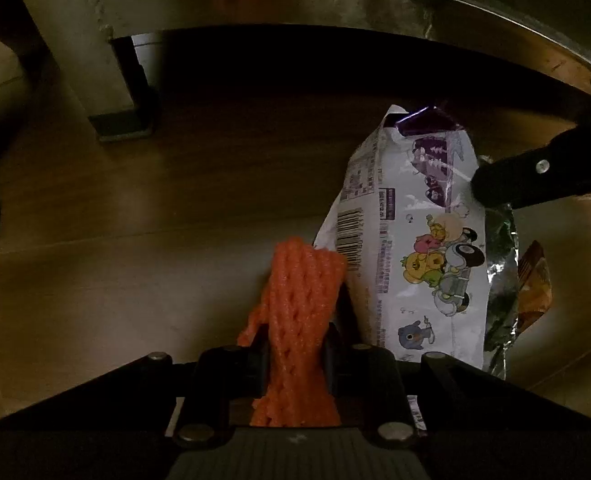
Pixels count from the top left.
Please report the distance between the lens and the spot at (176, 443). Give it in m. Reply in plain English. Roughly 0.055 m.
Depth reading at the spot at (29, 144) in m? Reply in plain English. 0.165 m, roughly.
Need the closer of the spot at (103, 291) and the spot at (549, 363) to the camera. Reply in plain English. That would be the spot at (103, 291).
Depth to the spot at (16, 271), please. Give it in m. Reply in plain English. The depth is 0.151 m.
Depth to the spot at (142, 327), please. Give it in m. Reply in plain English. The camera is 0.159 m from the spot at (142, 327).
